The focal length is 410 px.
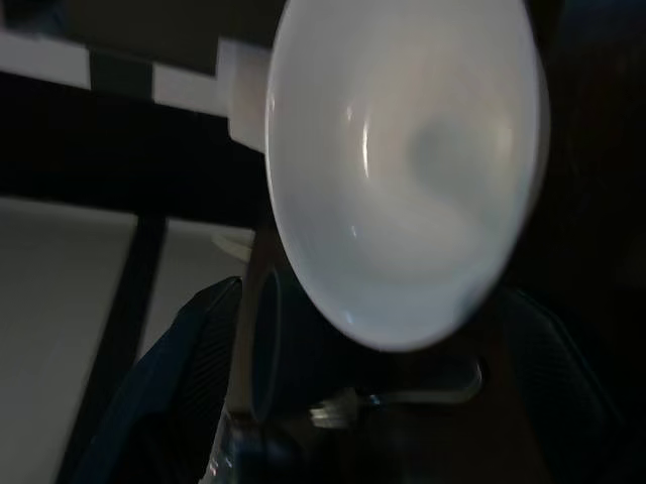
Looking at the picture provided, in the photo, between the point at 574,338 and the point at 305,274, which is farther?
the point at 305,274

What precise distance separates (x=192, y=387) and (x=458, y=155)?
118 millimetres

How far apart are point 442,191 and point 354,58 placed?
0.08m

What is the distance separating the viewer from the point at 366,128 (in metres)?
0.20

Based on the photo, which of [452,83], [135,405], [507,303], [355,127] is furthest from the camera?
[355,127]

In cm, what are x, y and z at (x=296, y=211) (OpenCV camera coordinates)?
(-1.3, -1.3, 20.4)

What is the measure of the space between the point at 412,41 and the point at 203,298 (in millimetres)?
129

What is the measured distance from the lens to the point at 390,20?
16.7 cm

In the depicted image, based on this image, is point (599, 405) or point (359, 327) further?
point (359, 327)

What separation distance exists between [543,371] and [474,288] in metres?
0.03

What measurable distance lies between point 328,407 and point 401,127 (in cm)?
15.8

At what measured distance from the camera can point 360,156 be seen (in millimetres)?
201

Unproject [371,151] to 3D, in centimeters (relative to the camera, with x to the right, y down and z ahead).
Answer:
(2.3, -4.1, 19.6)

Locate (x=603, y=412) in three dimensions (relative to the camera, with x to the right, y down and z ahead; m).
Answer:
(0.046, 0.029, 0.066)

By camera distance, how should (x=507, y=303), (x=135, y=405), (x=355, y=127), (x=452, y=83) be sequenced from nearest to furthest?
1. (x=135, y=405)
2. (x=507, y=303)
3. (x=452, y=83)
4. (x=355, y=127)

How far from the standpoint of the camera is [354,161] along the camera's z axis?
0.20m

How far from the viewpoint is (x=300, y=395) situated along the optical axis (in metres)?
0.22

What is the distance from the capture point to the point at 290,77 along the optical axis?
0.20 m

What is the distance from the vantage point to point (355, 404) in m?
0.23

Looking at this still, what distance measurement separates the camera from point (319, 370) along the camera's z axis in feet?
0.74

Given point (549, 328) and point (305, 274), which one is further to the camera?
point (305, 274)

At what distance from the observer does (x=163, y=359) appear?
2.91 inches
